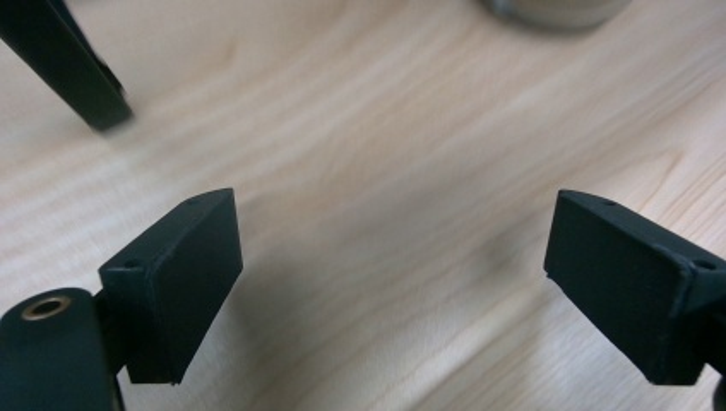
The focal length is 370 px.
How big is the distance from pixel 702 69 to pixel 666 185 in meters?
0.080

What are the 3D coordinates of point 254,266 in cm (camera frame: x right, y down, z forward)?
(-4.3, 2.4, 14.8)

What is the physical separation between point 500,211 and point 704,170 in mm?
102

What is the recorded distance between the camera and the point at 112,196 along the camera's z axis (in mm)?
152

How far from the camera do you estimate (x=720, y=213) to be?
0.164 meters

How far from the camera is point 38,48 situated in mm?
122

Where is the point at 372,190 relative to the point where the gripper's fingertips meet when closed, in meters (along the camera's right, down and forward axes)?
(-0.006, -0.008, 0.050)

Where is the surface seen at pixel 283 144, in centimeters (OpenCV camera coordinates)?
(-3.6, -2.7, 16.6)

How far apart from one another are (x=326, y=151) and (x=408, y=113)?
44 millimetres

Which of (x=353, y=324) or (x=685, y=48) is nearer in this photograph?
(x=353, y=324)

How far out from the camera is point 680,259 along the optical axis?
68 millimetres

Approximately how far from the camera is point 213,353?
0.134m

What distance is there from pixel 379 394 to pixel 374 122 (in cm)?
11.4

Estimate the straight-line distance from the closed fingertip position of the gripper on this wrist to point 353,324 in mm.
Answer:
55

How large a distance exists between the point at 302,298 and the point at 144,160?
9.1 centimetres

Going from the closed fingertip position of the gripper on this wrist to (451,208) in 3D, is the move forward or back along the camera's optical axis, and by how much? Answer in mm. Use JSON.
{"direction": "forward", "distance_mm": 49}

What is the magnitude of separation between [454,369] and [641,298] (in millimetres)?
80

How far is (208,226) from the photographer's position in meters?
0.088

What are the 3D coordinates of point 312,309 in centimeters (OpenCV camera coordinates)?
(-2.0, 4.0, 14.3)

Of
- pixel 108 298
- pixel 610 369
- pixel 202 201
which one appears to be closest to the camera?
pixel 108 298

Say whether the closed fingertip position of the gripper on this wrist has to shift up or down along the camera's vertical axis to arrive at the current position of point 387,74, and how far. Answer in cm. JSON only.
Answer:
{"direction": "up", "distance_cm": 6.7}

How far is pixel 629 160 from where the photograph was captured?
174 mm

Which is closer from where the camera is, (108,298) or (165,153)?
(108,298)

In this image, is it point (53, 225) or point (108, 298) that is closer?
point (108, 298)

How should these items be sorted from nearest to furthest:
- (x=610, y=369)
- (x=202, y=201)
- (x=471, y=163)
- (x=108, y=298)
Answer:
(x=108, y=298) → (x=202, y=201) → (x=610, y=369) → (x=471, y=163)

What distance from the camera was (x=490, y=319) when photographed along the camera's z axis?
14.5 cm

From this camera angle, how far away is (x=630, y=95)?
0.187 metres
